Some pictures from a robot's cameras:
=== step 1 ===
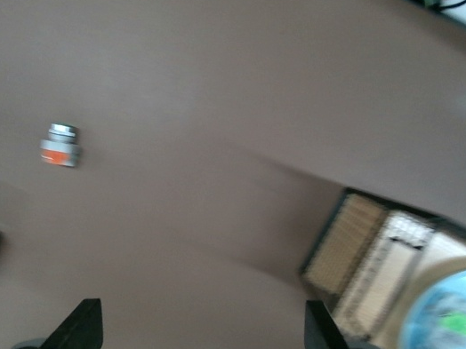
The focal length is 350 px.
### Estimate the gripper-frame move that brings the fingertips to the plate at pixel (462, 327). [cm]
27.5 centimetres to the right, then 11.0 centimetres down, then 20.8 centimetres forward

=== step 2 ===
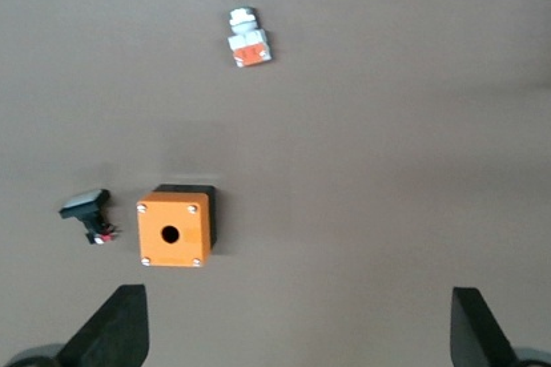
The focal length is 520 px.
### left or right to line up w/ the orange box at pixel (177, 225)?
Left

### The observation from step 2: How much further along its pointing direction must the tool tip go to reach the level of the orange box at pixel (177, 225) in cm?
40.6 centimetres

